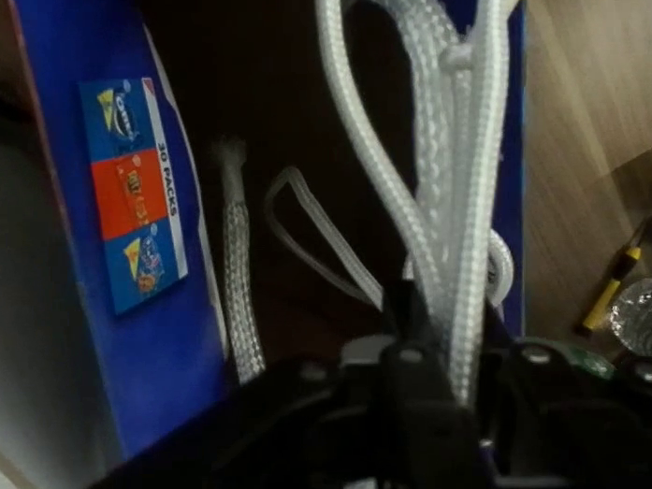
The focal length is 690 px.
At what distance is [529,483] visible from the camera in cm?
9.9

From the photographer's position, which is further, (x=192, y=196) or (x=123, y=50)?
(x=192, y=196)

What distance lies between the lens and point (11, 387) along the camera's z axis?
27.4 centimetres

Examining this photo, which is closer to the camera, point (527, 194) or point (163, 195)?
point (163, 195)

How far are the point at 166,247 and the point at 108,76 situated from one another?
6.9cm

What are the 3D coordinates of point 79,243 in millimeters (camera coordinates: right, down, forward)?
(-81, 0, 224)

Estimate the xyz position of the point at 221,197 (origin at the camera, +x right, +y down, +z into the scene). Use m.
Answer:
(-0.050, -0.022, 0.325)

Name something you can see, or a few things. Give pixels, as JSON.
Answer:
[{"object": "white ropes", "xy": [480, 174]}]

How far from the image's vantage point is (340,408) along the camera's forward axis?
0.119 m

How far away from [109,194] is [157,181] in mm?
31

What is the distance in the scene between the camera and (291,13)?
0.302 metres

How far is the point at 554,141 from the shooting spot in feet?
1.695

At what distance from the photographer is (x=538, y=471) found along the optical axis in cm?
11.1

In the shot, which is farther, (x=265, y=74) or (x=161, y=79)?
(x=265, y=74)

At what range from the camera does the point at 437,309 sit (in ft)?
0.490

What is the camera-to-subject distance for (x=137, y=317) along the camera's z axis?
9.98 inches

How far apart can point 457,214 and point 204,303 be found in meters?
0.175
